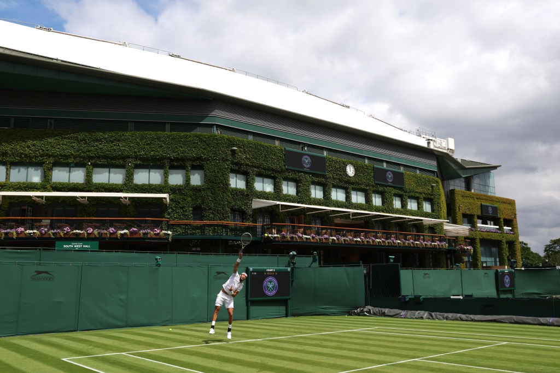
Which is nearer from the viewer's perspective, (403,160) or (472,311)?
(472,311)

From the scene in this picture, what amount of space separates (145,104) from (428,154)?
122 feet

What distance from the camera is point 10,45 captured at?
39812mm

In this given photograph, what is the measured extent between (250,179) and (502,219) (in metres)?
46.0

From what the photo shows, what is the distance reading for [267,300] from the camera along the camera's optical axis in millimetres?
26609

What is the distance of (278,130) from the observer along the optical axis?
46281 millimetres

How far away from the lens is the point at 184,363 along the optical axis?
37.3ft

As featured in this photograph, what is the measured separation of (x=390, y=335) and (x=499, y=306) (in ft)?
28.7

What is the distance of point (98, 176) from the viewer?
3966 centimetres

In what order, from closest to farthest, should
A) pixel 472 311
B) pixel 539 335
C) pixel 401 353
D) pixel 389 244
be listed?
pixel 401 353 → pixel 539 335 → pixel 472 311 → pixel 389 244

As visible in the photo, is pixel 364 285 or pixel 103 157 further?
pixel 103 157

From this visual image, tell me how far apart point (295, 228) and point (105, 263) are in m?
22.1

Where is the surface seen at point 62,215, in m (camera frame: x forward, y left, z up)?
(38.53, 17.73, -2.40)

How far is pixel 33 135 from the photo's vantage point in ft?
128

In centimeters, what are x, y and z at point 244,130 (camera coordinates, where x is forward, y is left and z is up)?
(4391, 327, 517)

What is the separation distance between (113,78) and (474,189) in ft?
180

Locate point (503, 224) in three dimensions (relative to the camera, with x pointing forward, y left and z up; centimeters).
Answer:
(7112, -3354, -567)

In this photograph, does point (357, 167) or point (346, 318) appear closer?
point (346, 318)

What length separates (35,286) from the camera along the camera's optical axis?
61.4 ft

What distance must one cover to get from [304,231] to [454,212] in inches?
1260

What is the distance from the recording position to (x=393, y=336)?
1747 cm

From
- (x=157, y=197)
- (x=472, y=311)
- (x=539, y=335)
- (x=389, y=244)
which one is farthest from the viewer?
(x=389, y=244)

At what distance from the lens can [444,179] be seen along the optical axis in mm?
67750
